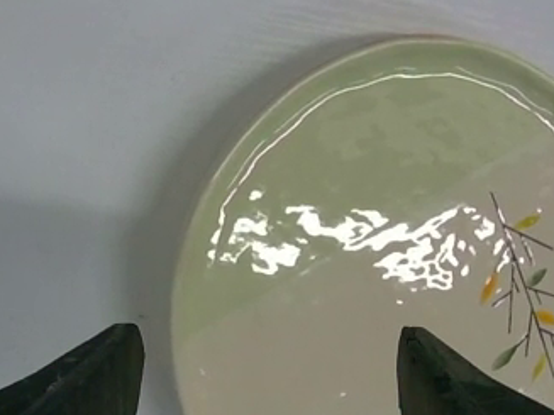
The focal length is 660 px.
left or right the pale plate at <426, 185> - right
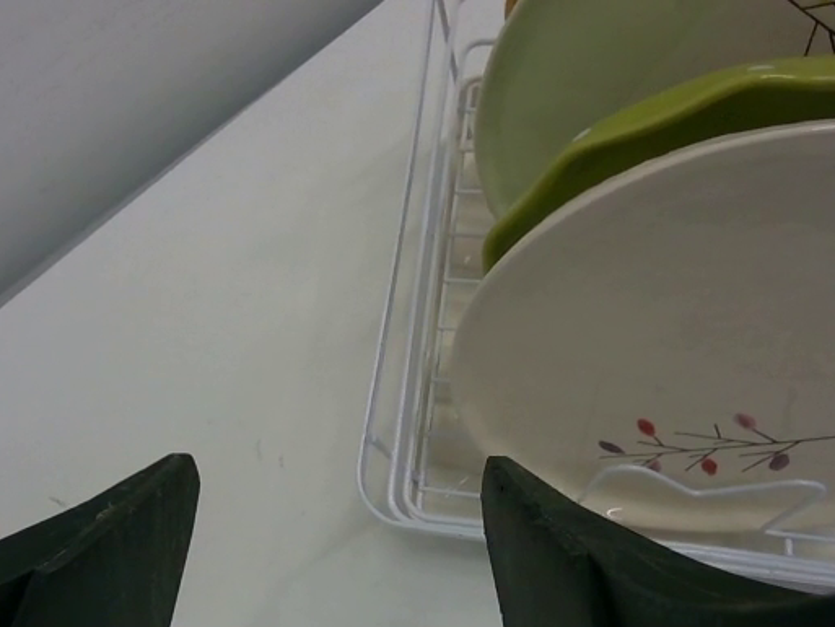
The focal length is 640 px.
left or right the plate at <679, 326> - right
